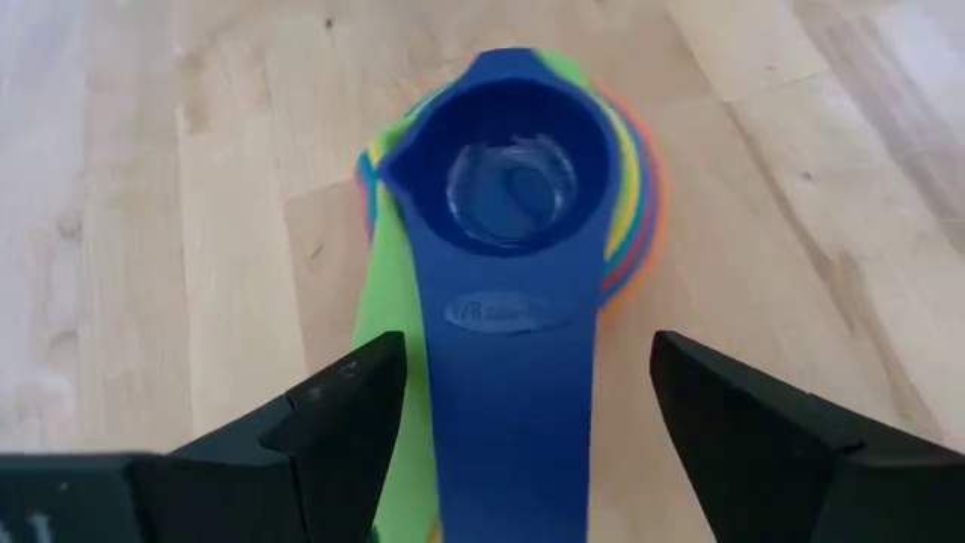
sideways and up-down fingertip shift to the dark blue handle at pixel (505, 394) (centimetres; use signs: + is right and up) = (-0.6, -0.8)
